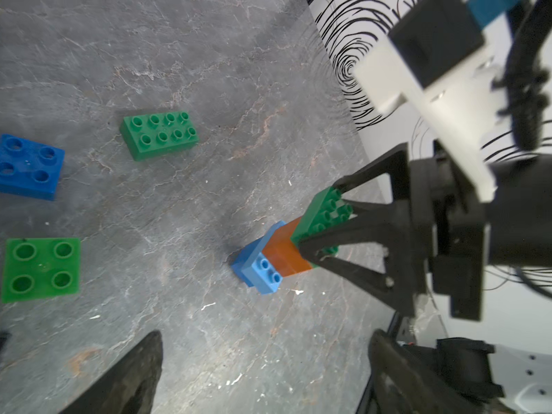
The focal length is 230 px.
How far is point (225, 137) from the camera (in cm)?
29.6
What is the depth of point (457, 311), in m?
0.125
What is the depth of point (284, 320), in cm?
28.7
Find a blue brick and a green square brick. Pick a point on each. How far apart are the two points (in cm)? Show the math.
Blue brick: at (26, 164), depth ~ 15.2 cm
Green square brick: at (42, 262), depth ~ 13.1 cm
Gap in the image plane ~ 6.4 cm
Depth gap = 15.2 - 13.1 = 2.1 cm
Total distance = sqrt(gap in the image plane**2 + depth gap**2) = sqrt(6.4**2 + 2.1**2) = 6.7 cm
